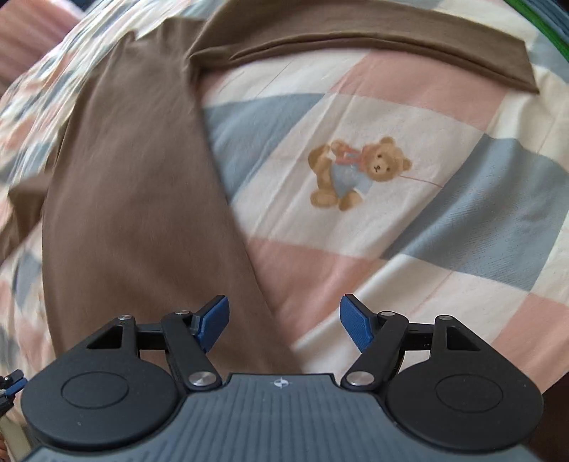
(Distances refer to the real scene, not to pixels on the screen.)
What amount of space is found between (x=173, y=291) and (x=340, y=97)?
0.257m

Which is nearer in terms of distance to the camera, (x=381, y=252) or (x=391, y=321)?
(x=391, y=321)

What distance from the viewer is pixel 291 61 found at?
0.258 m

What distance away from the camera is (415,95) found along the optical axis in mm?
208

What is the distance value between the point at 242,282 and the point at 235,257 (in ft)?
0.077

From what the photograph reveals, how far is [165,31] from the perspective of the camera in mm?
358

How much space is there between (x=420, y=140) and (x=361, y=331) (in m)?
0.187

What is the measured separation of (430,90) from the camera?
0.204m

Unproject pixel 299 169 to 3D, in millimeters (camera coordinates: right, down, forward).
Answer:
(11, -67, 233)

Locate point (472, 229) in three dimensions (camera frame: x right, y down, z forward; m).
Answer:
(0.156, -0.013, 0.185)

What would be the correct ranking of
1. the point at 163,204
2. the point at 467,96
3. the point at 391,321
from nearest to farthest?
the point at 391,321
the point at 467,96
the point at 163,204

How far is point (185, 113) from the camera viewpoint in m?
0.291

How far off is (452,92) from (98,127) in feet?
1.784

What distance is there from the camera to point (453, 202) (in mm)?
192

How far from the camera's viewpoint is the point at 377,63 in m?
0.222

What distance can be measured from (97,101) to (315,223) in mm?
518

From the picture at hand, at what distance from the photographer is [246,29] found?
0.280 m

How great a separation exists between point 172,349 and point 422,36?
0.357 metres

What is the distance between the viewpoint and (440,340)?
74 mm

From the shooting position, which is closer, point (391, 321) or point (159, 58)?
point (391, 321)

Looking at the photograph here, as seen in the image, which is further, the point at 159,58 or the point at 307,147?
the point at 159,58

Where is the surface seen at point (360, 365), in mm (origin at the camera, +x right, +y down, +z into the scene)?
(19, 32, 63)

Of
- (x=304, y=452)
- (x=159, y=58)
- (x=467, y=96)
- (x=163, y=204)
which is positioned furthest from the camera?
(x=159, y=58)
